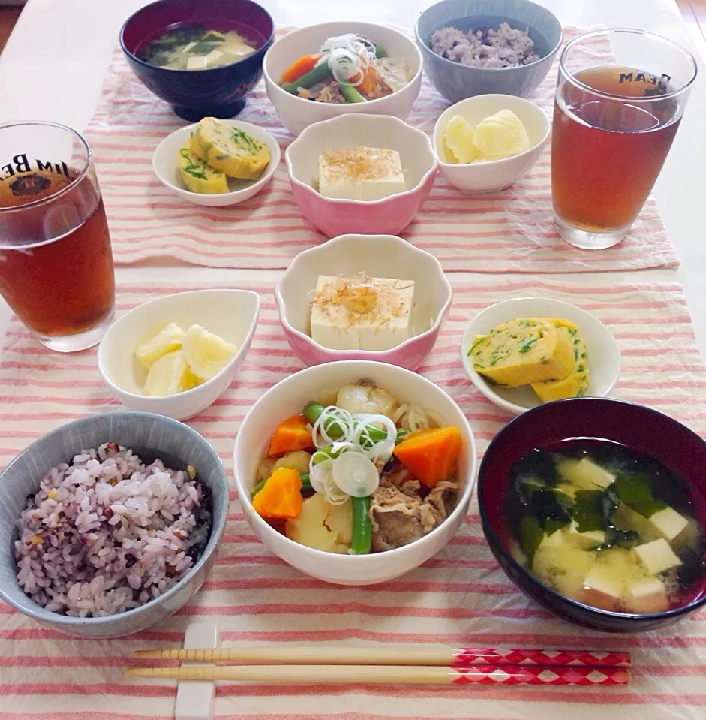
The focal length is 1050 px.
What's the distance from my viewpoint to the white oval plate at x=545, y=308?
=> 622 mm
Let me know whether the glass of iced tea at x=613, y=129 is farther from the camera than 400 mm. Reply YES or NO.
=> YES
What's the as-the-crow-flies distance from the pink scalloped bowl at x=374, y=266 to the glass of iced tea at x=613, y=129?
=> 168 mm
